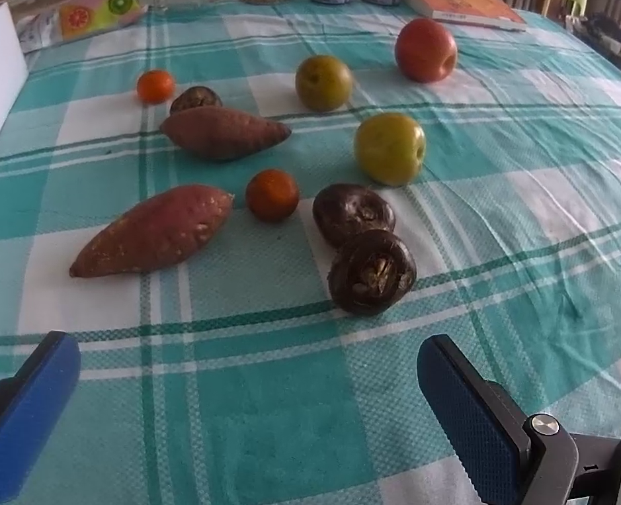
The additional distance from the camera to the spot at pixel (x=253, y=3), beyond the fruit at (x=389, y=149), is 10.0 inches.
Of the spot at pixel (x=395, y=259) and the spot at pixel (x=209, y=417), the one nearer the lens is the spot at pixel (x=209, y=417).
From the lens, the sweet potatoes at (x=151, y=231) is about 7.9 inches away.
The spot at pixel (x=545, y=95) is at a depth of 16.3 inches.
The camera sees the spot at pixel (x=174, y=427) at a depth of 6.7 inches.
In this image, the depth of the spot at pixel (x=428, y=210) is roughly 10.7 inches.
